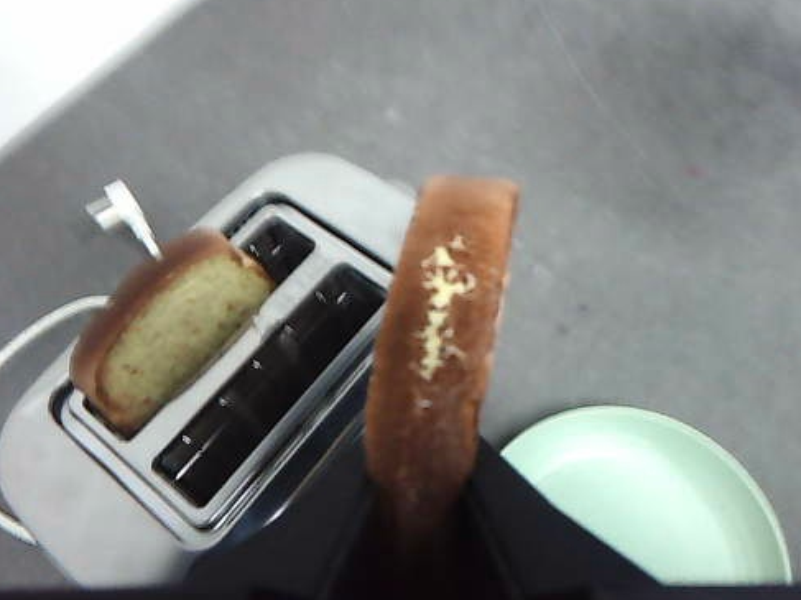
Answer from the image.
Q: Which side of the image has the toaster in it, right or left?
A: Left.
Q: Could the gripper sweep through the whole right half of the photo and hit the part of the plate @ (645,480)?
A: Yes.
